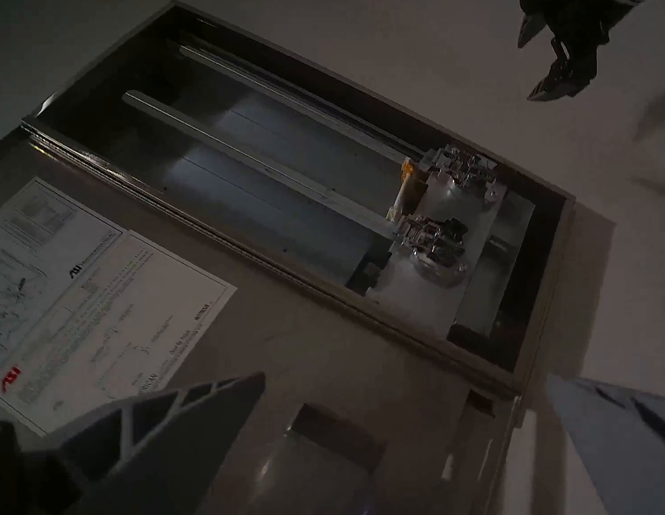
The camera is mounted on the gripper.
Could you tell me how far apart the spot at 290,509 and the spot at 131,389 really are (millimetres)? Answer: approx. 174 mm
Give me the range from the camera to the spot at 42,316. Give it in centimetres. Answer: approx. 41.1 cm
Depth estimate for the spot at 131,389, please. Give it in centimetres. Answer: approx. 39.0 cm
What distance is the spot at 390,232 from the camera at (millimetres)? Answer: approx. 518 mm
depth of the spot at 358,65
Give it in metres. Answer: approx. 0.698 m
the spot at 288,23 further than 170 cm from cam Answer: no
